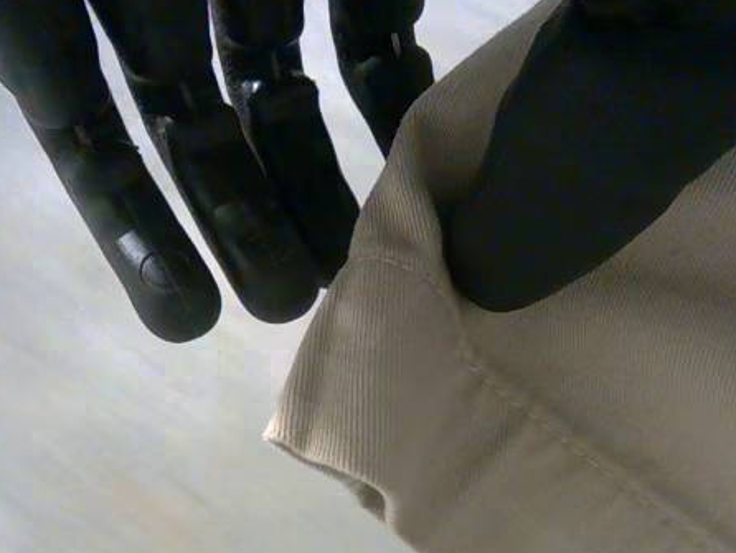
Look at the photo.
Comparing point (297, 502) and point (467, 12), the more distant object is point (467, 12).
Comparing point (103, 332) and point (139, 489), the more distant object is point (103, 332).
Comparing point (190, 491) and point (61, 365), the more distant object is point (61, 365).
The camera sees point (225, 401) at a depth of 595mm.
